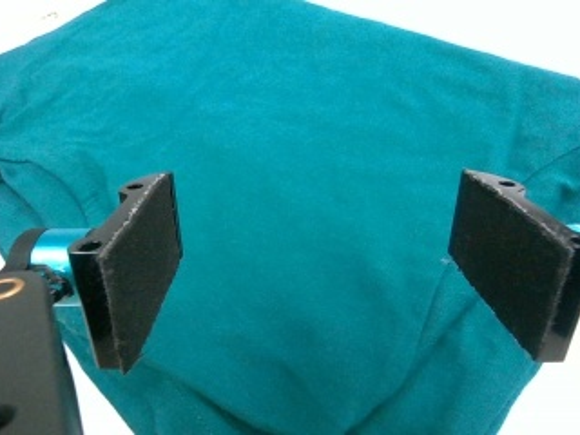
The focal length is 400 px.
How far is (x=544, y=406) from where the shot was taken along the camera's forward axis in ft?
0.380

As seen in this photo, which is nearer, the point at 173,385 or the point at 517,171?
the point at 173,385

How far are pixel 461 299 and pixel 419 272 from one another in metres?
0.017

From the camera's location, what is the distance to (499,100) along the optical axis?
0.177 meters

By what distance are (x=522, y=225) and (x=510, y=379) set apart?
6.5 cm

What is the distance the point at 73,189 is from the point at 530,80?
217 millimetres

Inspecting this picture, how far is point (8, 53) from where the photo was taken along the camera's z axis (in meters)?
0.287

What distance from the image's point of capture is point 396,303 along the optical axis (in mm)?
139

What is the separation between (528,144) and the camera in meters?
0.162

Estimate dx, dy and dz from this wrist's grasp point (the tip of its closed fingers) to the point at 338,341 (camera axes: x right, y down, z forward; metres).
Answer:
(0.009, 0.036, 0.022)

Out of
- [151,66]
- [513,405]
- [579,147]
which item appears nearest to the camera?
[513,405]

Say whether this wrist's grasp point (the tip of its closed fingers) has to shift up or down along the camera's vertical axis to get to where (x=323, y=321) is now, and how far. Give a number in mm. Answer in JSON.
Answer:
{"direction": "down", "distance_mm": 31}

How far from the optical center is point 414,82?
200 millimetres

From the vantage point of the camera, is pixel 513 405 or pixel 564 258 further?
pixel 513 405

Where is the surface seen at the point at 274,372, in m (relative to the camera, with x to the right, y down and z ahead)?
(-0.005, 0.052, 0.132)

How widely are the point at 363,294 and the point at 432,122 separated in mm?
94

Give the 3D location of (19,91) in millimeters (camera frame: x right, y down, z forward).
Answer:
(-179, -83, 256)

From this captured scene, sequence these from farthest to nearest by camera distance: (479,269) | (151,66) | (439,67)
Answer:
(151,66) > (439,67) > (479,269)

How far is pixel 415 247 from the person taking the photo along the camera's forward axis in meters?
0.151

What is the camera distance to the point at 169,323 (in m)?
0.147

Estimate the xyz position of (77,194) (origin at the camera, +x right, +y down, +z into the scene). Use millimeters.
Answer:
(-102, -11, 187)

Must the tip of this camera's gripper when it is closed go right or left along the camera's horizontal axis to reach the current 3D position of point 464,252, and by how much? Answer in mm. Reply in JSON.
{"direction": "right", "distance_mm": 38}

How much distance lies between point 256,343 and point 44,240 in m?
0.080

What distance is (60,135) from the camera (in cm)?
21.9

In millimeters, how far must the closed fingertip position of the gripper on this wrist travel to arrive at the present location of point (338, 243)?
47

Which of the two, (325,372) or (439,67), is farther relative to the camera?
(439,67)

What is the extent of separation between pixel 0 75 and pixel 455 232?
315 mm
